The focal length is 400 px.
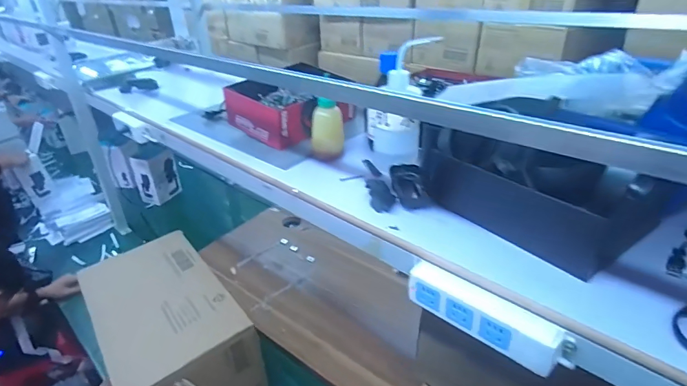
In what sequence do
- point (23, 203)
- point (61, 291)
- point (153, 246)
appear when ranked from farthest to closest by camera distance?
point (23, 203) > point (61, 291) > point (153, 246)

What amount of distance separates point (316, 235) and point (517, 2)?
3.121ft

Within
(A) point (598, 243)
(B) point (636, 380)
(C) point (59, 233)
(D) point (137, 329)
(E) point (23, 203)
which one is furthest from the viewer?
(E) point (23, 203)

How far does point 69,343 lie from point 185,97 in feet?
3.258

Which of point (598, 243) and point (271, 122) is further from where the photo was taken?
point (271, 122)

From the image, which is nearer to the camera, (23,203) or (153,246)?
(153,246)

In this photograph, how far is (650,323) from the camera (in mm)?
434

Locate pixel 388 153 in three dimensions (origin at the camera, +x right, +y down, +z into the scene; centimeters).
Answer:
(7.5, -6.9, 71.9)

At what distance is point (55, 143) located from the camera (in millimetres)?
2104

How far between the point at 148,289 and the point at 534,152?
85.3cm

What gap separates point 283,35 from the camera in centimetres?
170.3

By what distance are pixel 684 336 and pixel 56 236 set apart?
1772mm

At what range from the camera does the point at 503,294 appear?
0.481 meters

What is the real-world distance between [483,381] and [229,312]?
525 millimetres

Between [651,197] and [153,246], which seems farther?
[153,246]

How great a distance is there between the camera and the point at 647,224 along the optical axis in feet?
1.748

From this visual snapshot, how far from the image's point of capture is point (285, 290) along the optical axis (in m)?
1.228

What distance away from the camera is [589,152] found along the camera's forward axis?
0.477 metres

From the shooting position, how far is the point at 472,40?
4.269 feet

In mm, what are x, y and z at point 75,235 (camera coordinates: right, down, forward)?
(-1034, 167, 1463)

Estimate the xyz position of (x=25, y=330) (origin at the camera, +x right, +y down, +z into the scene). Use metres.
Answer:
(-1.069, 0.462, 1.264)

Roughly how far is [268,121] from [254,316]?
24.22 inches

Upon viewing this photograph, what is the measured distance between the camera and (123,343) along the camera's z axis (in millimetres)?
853
